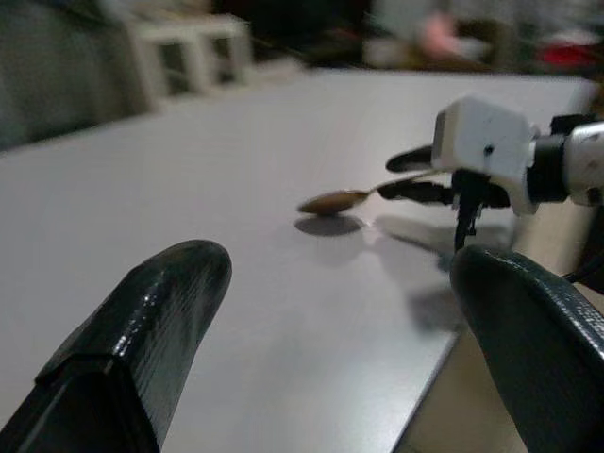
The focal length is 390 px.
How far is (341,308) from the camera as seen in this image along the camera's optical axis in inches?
10.88

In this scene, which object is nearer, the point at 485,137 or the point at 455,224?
the point at 485,137

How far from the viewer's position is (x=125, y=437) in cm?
6.3

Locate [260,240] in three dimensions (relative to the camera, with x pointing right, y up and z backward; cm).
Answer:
(-4.3, -1.4, -36.2)

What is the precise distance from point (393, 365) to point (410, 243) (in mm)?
139

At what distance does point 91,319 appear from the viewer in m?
0.064

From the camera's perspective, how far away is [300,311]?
27.4cm

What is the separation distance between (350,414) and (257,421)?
4.9cm

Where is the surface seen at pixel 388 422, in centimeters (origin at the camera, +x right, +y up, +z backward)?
(4.3, -10.2, -19.8)

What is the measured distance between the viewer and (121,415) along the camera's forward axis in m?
0.061

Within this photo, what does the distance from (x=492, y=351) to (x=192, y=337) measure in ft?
0.215

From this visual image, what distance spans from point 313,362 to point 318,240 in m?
0.140

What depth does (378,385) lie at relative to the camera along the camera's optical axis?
0.717ft

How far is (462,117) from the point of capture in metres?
0.239

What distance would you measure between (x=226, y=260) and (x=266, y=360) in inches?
5.99

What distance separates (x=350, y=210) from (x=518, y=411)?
0.326 m

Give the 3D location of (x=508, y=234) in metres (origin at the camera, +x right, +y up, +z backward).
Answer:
(0.181, -0.008, -0.343)

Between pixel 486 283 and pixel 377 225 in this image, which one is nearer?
pixel 486 283

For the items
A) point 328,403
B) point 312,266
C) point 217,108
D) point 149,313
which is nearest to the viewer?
point 149,313

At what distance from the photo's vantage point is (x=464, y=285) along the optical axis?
96 millimetres

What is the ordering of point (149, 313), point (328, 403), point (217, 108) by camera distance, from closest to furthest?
point (149, 313) < point (328, 403) < point (217, 108)

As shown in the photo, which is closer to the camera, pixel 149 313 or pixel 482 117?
pixel 149 313

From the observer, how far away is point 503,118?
0.822ft
